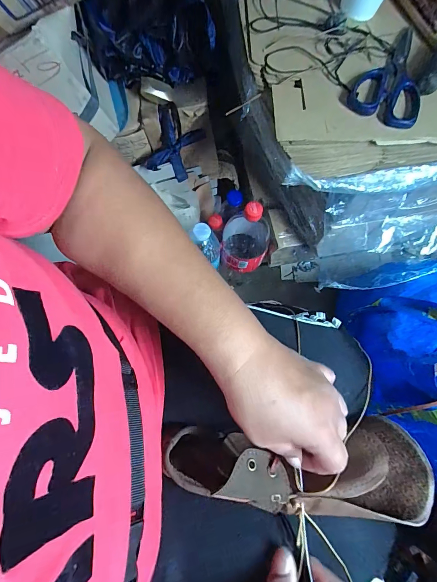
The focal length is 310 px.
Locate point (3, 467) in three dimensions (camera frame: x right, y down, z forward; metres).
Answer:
(-0.081, 0.067, 0.119)

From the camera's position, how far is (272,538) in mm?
266

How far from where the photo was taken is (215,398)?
1.024 feet

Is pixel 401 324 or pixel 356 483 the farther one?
pixel 401 324

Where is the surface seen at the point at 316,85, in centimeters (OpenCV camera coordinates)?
(12.2, -25.7, 39.2)

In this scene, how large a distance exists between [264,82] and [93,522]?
18.35 inches

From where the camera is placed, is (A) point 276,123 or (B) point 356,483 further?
(A) point 276,123

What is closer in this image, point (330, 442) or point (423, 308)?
point (330, 442)

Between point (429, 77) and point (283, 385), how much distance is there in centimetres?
41.0

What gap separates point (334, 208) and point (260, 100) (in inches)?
6.65

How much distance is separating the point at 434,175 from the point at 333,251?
20.4 centimetres

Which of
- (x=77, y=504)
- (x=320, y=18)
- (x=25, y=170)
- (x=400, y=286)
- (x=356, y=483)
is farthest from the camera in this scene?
(x=400, y=286)

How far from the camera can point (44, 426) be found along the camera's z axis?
0.441 feet

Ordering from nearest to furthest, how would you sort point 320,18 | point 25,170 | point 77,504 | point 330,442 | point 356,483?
point 77,504 → point 25,170 → point 330,442 → point 356,483 → point 320,18

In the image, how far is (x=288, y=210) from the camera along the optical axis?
61.4 centimetres

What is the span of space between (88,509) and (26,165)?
0.623ft

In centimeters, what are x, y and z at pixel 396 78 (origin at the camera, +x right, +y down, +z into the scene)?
(22.0, -26.3, 38.8)

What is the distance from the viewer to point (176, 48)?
464mm

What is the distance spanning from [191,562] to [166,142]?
1.785ft

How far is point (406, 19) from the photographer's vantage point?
42.9 centimetres

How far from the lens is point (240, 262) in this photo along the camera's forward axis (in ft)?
2.033

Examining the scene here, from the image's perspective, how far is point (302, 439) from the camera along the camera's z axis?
0.220 m

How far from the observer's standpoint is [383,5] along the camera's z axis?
0.422 m
